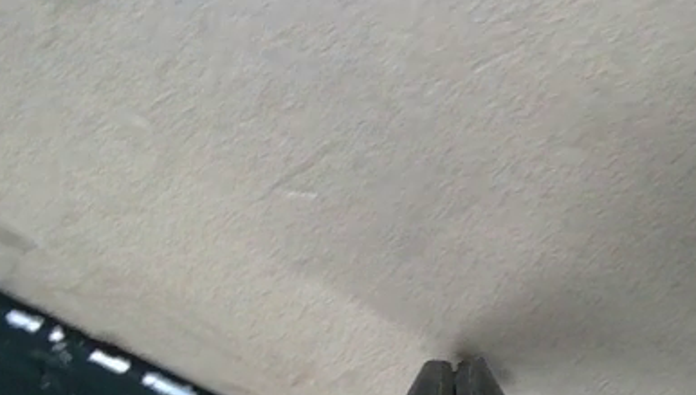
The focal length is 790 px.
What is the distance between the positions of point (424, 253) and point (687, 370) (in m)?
0.054

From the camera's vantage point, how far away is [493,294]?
14.1cm

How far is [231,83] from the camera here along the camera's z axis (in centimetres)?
13.6

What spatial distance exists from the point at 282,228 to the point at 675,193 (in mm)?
71

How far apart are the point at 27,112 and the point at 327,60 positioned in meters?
0.061

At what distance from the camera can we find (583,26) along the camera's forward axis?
110 mm

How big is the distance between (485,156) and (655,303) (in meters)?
0.040

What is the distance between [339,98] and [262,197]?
27 millimetres

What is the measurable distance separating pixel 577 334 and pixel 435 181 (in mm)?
40

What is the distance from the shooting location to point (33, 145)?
159mm

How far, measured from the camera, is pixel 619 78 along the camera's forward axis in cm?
11.2

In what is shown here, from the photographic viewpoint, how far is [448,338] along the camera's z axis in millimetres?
150

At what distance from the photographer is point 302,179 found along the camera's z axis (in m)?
0.142

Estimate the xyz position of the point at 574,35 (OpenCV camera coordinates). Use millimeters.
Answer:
(32, -23, 111)

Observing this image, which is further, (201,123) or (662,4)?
(201,123)

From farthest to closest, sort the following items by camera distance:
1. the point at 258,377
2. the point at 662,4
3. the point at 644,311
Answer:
1. the point at 258,377
2. the point at 644,311
3. the point at 662,4

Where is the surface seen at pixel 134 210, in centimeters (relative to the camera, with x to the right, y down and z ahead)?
(-4.0, 0.3, 15.9)

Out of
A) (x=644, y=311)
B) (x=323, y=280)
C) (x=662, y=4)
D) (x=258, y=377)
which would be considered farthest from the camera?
(x=258, y=377)

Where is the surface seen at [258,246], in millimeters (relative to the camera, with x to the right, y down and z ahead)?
(-16, 10, 153)

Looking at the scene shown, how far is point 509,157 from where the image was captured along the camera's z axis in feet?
0.411

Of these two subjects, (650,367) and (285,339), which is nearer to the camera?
(650,367)

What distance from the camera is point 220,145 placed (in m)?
0.143

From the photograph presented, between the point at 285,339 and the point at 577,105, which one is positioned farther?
the point at 285,339
